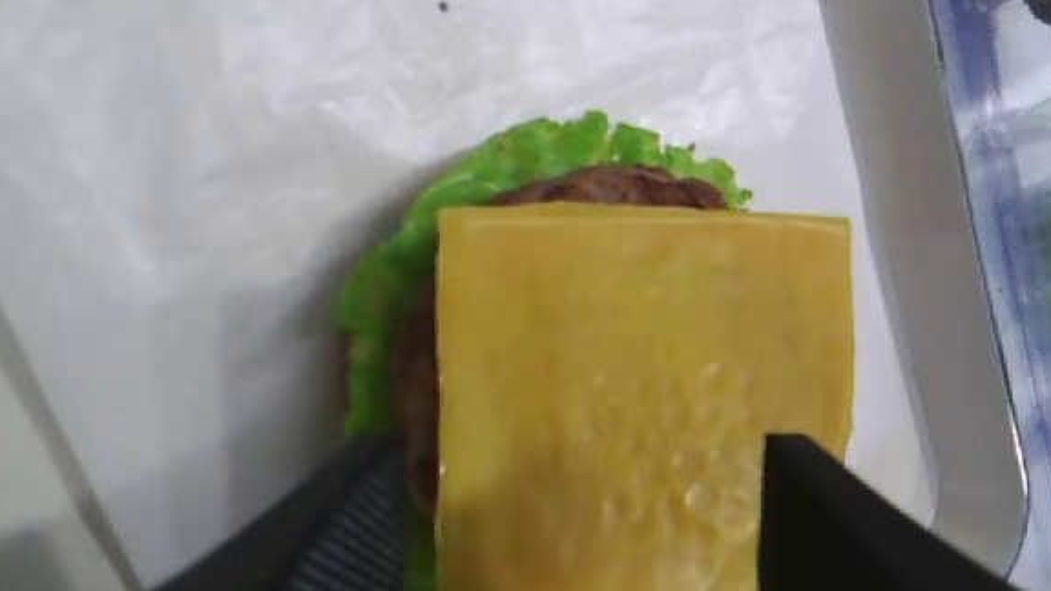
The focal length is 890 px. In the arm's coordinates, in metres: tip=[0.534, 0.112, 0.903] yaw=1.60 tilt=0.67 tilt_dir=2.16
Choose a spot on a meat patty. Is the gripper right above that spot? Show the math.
Meat patty: at (634, 186)
Where the gripper would land: (478, 456)
Error right in the picture ≈ 0.033 m
Error up in the picture ≈ 0.045 m
Picture right, in the arm's axes = (cos(yaw), sin(yaw)) = (cos(1.60), sin(1.60)) = (-0.029, 1.000)
Picture up, in the arm's axes = (-sin(yaw), cos(yaw)) = (-1.000, -0.029)
Move = error right × picture right + error up × picture up = 0.033 × (-0.029, 1.000) + 0.045 × (-1.000, -0.029) = (-0.046, 0.032) m
New position = tip + move = (0.534, 0.112) + (-0.046, 0.032) = (0.488, 0.144) m
Distance to move = √((-0.046)² + 0.032²) = 0.056 m
Lined up (within 0.02 m)? 0.056 ≥ 0.02, so no
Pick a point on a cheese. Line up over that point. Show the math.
Cheese: at (624, 347)
Where the gripper would land: (478, 456)
Error right in the picture ≈ 0.027 m
Error up in the picture ≈ 0.016 m
Picture right, in the arm's axes = (cos(yaw), sin(yaw)) = (cos(1.60), sin(1.60)) = (-0.029, 1.000)
Picture up, in the arm's axes = (-sin(yaw), cos(yaw)) = (-1.000, -0.029)
Move = error right × picture right + error up × picture up = 0.027 × (-0.029, 1.000) + 0.016 × (-1.000, -0.029) = (-0.017, 0.027) m
New position = tip + move = (0.534, 0.112) + (-0.017, 0.027) = (0.517, 0.139) m
Distance to move = √((-0.017)² + 0.027²) = 0.032 m
Lined up before the move (within 0.02 m)? 0.032 ≥ 0.02, so no
